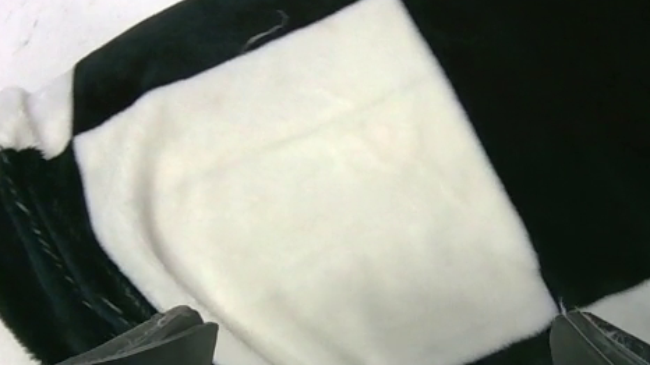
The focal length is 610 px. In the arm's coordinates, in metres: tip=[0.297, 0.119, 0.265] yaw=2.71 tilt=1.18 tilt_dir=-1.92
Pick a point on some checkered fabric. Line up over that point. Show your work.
Checkered fabric: pixel (501, 117)
Where the gripper would land: (425, 357)
Error right in the picture ≈ 0.033 m
Error up in the picture ≈ 0.087 m
Picture right, in the arm's axes = (cos(yaw), sin(yaw)) = (cos(2.71), sin(2.71)) = (-0.908, 0.418)
Picture up, in the arm's axes = (-sin(yaw), cos(yaw)) = (-0.418, -0.908)
Move = error right × picture right + error up × picture up = 0.033 × (-0.908, 0.418) + 0.087 × (-0.418, -0.908) = (-0.066, -0.065) m
New position = tip + move = (0.297, 0.119) + (-0.066, -0.065) = (0.231, 0.054) m
Length of the move = √((-0.066)² + (-0.065)²) = 0.093 m
Lined up already (within 0.02 m)? 0.093 ≥ 0.02, so no
